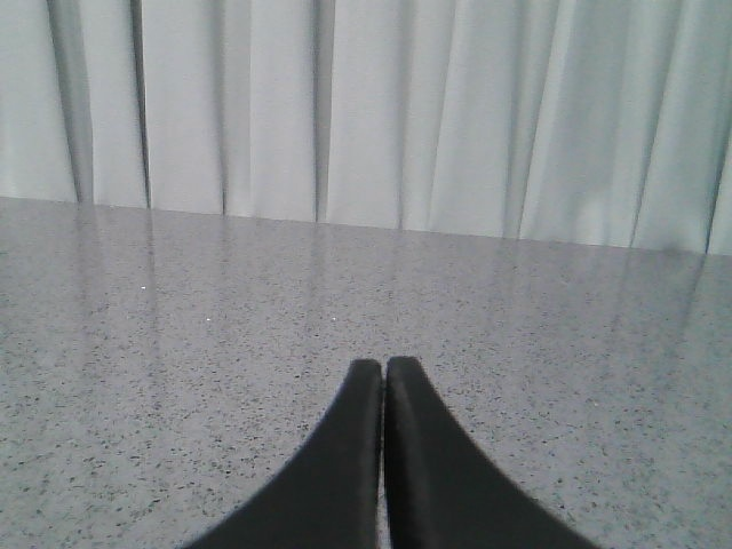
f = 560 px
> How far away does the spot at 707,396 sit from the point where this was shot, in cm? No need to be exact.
Somewhere near 39 cm.
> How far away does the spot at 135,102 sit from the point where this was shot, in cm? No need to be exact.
Somewhere near 76 cm.
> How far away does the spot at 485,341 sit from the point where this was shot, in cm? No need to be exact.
Somewhere near 45 cm.
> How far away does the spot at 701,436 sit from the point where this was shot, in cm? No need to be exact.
Somewhere near 34 cm.
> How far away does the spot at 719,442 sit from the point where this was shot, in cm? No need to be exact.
Somewhere near 34 cm.
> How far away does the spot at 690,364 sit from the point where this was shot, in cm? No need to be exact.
Somewhere near 43 cm.
